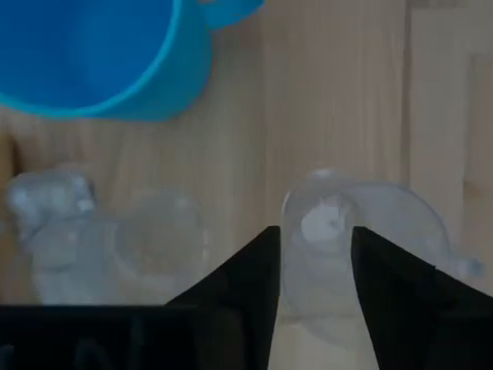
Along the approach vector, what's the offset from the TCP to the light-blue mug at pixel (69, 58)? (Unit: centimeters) 8.9
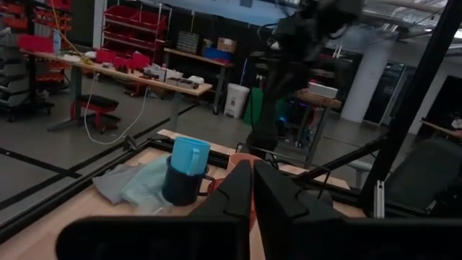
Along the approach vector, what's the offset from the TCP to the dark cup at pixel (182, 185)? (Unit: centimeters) 35.8
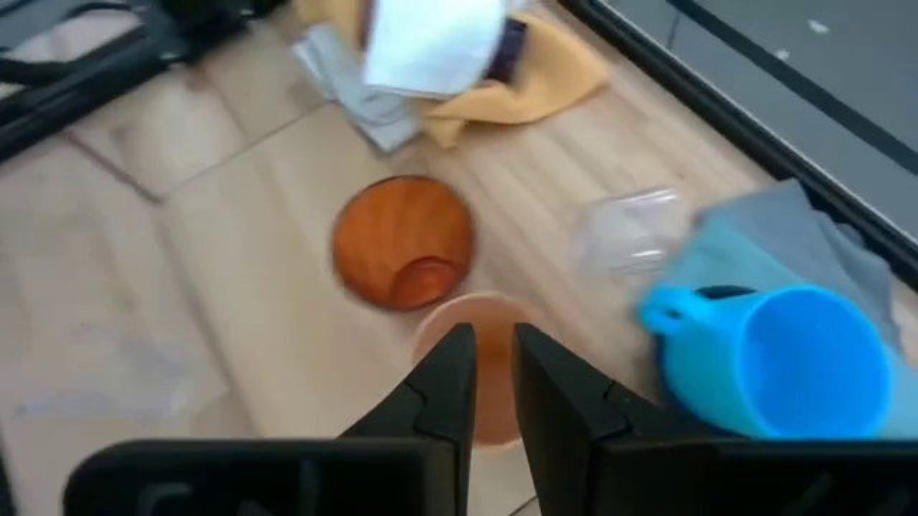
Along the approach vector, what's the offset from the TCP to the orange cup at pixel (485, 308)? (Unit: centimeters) 13.5
